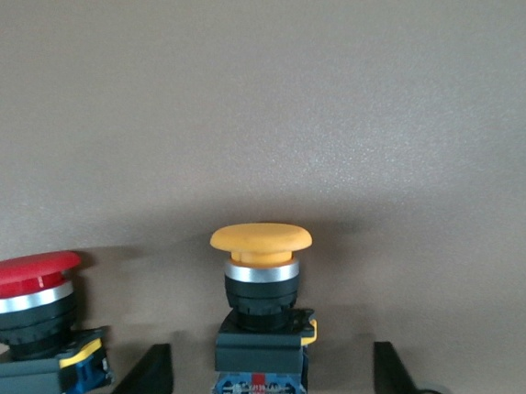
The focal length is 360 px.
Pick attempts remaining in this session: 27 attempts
How far left or right should I steer the arm to line up with the yellow button @ (262, 316), in inches?
Answer: Left by 0.1 inches
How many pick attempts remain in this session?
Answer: 27 attempts
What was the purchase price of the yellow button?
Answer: The price of the yellow button cannot be determined from the photo.
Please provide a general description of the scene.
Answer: Two mushroom-shaped push buttons, one red and one yellow, appear against a plain greyish surface. The red one is partly cut off at the left edge, while the yellow one is near the middle. Dark gripper fingers are visible along the bottom edge.
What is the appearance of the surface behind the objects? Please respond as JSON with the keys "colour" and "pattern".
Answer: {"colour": "grey", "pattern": "plain"}
